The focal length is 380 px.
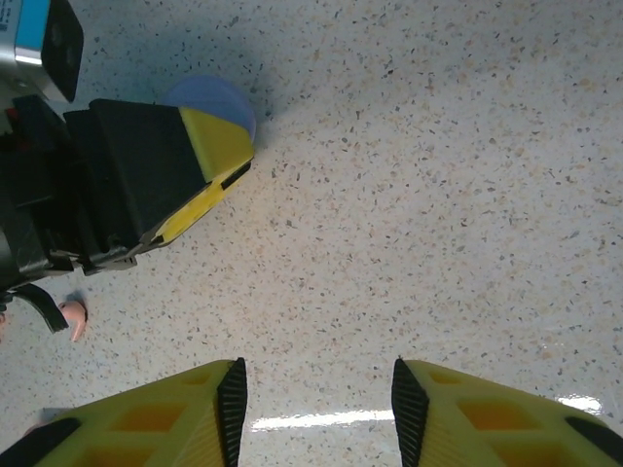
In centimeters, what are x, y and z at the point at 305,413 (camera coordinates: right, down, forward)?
(-0.5, 11.3, 24.2)

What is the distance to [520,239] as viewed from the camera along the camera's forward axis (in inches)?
7.65

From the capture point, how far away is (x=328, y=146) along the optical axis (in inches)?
8.71

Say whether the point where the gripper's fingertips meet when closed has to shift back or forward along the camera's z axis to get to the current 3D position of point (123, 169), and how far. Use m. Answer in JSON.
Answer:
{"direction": "forward", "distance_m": 0.060}

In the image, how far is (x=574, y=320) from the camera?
0.190 meters

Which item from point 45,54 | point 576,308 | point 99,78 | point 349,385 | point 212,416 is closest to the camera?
point 212,416

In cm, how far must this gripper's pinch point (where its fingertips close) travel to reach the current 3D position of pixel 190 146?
11.5

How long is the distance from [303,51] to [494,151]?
0.396ft

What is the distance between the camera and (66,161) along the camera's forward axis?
0.495 ft

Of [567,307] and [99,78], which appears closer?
[567,307]

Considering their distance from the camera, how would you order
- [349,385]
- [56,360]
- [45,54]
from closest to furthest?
[45,54] → [349,385] → [56,360]

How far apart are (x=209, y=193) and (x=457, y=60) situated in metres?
0.143

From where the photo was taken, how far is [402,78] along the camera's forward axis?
205mm

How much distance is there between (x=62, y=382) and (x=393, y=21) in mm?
358

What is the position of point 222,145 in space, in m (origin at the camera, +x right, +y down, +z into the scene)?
(-0.041, -0.042, 0.174)

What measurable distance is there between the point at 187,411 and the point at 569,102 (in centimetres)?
20.9

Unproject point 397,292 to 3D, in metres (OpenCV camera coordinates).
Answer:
(0.048, 0.031, 0.216)

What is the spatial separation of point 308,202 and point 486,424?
0.171 meters

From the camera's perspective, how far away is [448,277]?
0.679 ft

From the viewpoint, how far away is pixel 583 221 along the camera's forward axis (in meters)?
0.185

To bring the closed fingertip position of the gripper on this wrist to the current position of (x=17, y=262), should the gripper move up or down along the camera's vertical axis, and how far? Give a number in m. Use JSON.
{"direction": "up", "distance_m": 0.026}

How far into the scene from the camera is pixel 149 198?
155 millimetres

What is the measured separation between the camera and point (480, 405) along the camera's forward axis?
0.069 meters

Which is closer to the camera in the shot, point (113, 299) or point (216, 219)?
point (216, 219)

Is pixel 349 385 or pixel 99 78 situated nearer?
pixel 349 385

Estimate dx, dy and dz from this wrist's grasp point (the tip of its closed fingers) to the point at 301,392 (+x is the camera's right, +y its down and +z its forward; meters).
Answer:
(-0.009, 0.064, 0.148)

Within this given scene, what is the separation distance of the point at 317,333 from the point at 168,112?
0.148 metres
